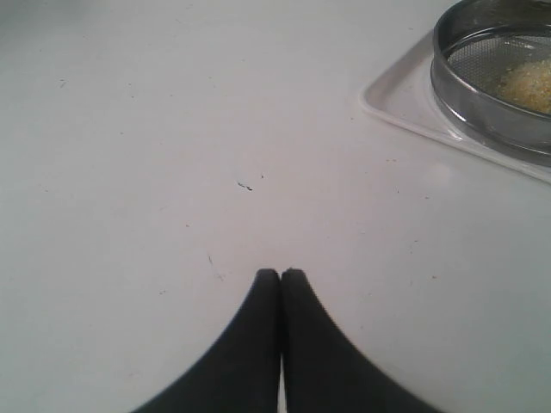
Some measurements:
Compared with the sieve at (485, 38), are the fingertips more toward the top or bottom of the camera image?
bottom
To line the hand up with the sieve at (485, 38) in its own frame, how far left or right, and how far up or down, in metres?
0.210 right / 0.061 up
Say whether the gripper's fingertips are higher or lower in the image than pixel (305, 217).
lower
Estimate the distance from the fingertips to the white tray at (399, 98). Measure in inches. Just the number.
12.4
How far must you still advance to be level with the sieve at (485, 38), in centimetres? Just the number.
35.5
